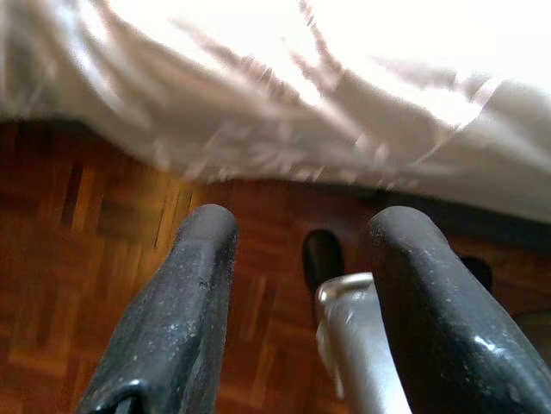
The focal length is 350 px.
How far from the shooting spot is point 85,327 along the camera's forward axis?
71.2 centimetres

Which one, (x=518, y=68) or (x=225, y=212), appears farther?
(x=518, y=68)

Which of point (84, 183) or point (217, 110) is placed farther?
point (84, 183)

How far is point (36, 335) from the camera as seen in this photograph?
2.402 feet

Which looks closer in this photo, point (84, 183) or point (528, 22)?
point (528, 22)

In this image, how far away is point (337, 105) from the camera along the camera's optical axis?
0.732ft

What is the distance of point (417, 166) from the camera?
0.796 feet

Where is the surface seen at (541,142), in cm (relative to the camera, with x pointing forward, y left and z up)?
(21.1, -16.5, 4.0)

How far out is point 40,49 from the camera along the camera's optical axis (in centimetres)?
24.0

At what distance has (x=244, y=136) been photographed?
0.264 m

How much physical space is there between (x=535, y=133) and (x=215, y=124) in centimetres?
20.9

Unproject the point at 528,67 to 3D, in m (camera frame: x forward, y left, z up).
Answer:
(0.198, -0.147, 0.081)

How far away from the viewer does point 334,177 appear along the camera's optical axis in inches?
11.86

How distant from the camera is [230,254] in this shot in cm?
8.9

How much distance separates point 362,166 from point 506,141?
0.301 feet

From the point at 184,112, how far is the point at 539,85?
0.225 meters

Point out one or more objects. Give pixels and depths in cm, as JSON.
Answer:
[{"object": "floor", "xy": [102, 284], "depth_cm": 70.3}]

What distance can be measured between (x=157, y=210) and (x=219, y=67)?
0.517 meters
